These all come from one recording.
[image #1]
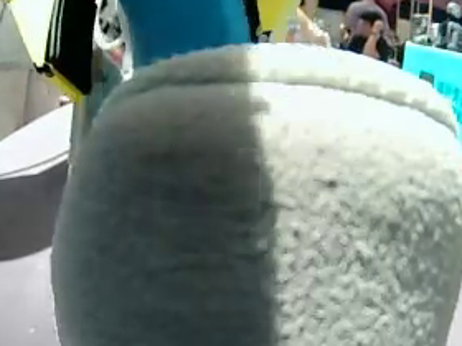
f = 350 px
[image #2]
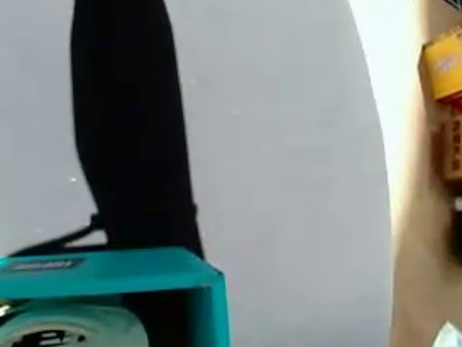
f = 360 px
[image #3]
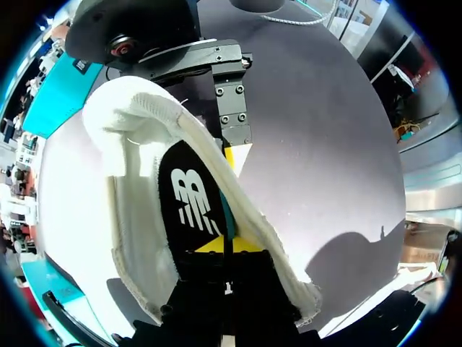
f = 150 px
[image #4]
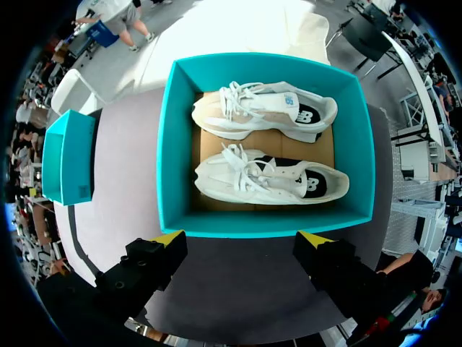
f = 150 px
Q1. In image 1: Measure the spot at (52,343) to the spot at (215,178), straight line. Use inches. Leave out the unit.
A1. 5.6

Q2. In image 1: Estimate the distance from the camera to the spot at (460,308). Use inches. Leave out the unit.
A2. 6.1

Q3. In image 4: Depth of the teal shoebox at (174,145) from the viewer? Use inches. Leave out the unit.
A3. 9.4

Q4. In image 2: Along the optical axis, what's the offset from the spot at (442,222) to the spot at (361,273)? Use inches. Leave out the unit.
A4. -39.0

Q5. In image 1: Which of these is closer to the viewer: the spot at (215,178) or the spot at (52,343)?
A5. spot at (215,178)

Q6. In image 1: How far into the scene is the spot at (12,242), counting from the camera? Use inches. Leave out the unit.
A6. 8.1

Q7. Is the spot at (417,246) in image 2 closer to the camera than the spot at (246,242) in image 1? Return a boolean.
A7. False

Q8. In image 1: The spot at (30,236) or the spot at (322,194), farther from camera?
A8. spot at (30,236)

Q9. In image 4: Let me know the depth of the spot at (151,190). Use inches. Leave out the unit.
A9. 13.3

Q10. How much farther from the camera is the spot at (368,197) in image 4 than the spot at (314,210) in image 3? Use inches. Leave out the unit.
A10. 2.9

